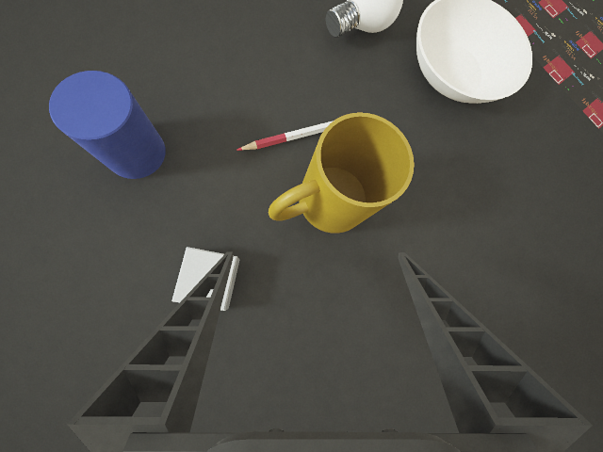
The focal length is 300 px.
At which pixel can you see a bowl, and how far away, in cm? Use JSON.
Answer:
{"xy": [473, 50], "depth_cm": 35.1}

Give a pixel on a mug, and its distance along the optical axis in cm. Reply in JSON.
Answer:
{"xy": [354, 169], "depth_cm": 29.2}

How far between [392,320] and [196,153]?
0.803ft

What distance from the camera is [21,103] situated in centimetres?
27.8

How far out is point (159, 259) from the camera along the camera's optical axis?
0.266 metres

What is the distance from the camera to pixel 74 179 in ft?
0.887

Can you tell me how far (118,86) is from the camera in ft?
0.699

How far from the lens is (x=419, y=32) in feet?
0.995

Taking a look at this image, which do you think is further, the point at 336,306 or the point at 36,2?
the point at 36,2

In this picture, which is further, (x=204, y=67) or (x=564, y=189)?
(x=564, y=189)

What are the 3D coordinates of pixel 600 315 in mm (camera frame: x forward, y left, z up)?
(310, -309, -93)

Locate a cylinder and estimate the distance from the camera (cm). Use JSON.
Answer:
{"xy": [107, 123], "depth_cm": 20.7}

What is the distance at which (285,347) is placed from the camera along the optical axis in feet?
0.869

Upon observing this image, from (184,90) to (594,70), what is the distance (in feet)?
7.284

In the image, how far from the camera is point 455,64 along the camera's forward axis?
0.347 meters

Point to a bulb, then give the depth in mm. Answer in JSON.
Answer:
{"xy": [362, 16], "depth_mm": 306}

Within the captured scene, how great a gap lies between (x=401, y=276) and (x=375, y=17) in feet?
0.867

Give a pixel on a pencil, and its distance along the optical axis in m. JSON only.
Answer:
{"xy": [285, 137], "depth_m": 0.296}

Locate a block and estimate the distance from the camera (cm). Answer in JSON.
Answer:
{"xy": [198, 269], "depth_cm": 24.1}

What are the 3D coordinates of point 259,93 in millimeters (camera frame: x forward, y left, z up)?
(312, 43, 137)

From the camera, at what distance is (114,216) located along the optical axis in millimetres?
268

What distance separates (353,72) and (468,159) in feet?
0.518
